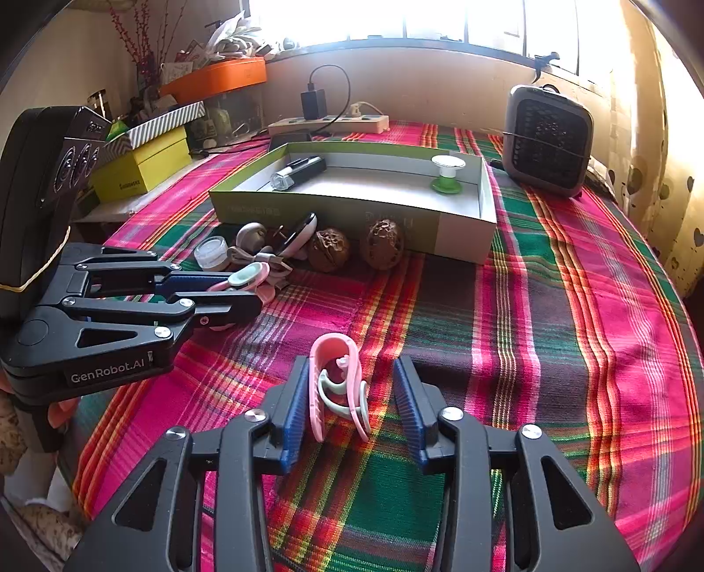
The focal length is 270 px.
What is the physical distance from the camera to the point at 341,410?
0.103 metres

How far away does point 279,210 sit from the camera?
204mm

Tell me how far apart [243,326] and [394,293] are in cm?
9.3

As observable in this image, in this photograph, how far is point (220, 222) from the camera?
0.797 feet

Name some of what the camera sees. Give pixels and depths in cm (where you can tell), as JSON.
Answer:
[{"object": "orange shelf", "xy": [216, 79]}, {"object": "beige wall", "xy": [440, 83], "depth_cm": 44.7}, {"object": "window", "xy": [396, 17]}, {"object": "black remote", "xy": [302, 232], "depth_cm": 16.8}, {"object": "pink clip", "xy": [247, 276], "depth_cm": 14.9}]

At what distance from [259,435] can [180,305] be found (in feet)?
0.251

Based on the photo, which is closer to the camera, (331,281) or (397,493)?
(397,493)

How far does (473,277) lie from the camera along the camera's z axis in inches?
6.52

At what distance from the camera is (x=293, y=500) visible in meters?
0.087

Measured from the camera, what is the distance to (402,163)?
277mm

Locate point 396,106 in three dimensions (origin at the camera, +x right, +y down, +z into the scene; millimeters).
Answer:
(109, -447, 521)

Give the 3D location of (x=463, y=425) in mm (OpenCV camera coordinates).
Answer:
(35, 40, 70)

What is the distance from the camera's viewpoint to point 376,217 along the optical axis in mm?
178

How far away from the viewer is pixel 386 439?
0.104 meters

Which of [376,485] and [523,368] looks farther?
[523,368]

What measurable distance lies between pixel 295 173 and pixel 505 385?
26.9 cm

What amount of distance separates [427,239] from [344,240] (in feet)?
0.185

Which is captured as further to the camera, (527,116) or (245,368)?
(527,116)
